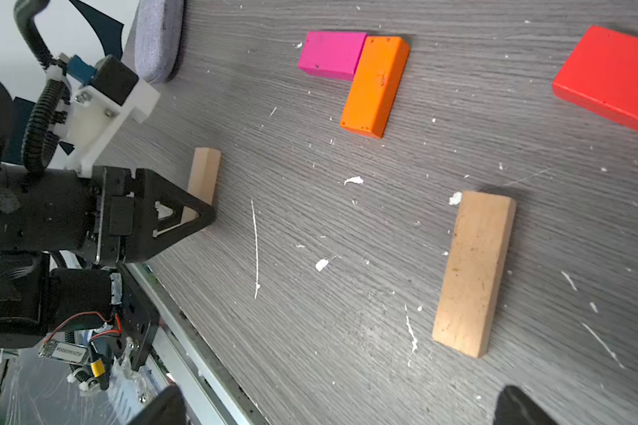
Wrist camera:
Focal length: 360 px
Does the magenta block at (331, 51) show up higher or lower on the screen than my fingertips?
The magenta block at (331, 51) is higher in the image.
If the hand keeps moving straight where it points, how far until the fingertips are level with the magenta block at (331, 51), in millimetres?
About 220 millimetres.
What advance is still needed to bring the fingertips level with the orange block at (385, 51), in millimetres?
The orange block at (385, 51): 188 millimetres.
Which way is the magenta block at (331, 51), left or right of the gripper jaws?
The answer is left.
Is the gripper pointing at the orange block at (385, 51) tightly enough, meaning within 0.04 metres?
no
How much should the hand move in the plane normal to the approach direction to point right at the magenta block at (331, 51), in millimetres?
It's 14 millimetres left and 59 millimetres up.
